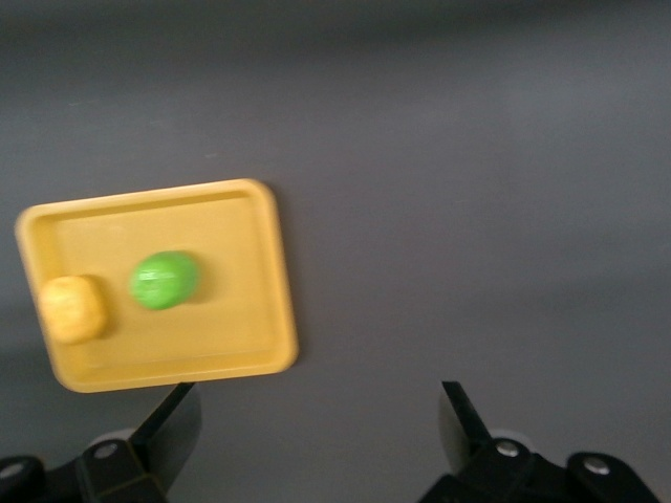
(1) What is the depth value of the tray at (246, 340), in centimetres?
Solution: approx. 57.0 cm
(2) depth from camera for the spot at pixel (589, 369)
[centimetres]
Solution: approx. 58.1 cm
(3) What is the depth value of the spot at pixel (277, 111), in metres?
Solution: approx. 0.517 m
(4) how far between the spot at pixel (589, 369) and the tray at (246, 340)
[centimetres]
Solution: approx. 49.4 cm
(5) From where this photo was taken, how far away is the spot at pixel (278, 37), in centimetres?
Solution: approx. 50.2 cm
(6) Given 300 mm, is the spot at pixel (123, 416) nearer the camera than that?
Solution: no
